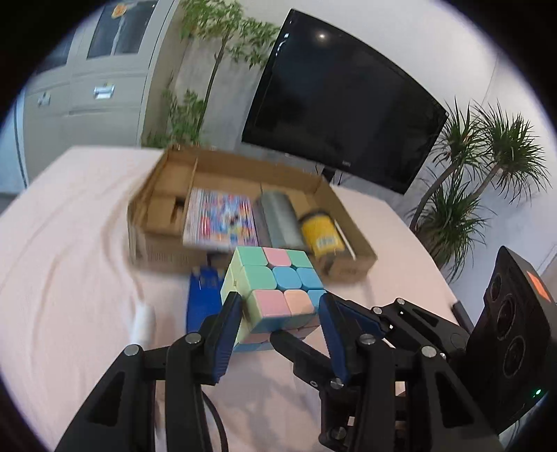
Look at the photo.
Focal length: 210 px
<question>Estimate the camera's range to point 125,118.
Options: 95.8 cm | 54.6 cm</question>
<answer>54.6 cm</answer>
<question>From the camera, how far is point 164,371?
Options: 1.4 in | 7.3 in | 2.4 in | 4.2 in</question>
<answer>2.4 in</answer>
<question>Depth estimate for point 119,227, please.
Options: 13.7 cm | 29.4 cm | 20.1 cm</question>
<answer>29.4 cm</answer>
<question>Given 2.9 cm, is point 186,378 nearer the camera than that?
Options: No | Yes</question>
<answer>No</answer>
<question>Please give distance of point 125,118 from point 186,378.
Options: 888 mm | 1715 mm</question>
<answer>888 mm</answer>
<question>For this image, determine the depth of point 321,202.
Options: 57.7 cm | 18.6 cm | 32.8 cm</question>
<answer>57.7 cm</answer>
